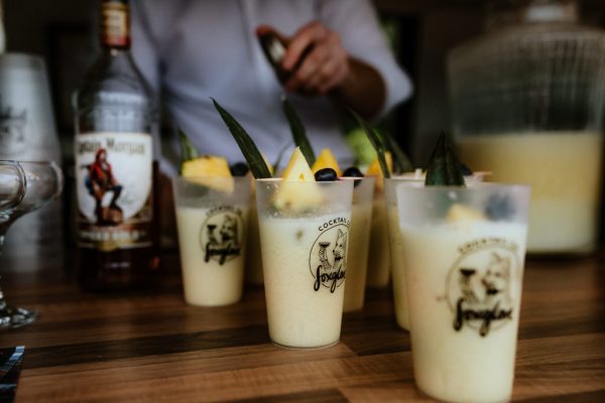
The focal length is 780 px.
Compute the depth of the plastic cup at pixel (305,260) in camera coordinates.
24 in
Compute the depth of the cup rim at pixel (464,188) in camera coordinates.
20 in
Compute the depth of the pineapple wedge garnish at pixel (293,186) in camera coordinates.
24 in
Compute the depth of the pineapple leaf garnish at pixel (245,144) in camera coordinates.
26 in
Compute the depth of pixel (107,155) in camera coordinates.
31 in
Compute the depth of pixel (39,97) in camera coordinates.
37 in
